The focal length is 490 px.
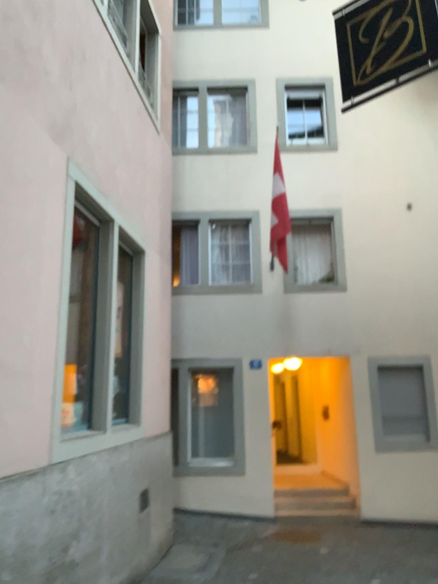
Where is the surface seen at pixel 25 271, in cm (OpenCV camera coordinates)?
(-124, -9, 316)

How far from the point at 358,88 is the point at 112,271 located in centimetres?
305

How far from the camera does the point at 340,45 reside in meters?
2.59

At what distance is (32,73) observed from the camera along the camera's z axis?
3.32 meters

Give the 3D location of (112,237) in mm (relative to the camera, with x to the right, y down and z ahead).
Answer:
(-1052, -480, 4883)

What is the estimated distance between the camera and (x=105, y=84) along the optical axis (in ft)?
16.4

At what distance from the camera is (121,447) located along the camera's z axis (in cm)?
478

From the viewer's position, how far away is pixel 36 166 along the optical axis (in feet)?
11.0

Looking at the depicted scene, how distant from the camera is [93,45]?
15.3ft

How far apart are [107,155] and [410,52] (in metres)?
3.33

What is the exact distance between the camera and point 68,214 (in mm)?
3809

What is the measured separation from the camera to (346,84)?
8.09 ft

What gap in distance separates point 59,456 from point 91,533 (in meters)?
0.90

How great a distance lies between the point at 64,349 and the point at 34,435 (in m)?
1.35

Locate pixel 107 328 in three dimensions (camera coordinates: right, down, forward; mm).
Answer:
(-1057, 408, 4707)

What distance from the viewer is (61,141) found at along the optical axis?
381cm
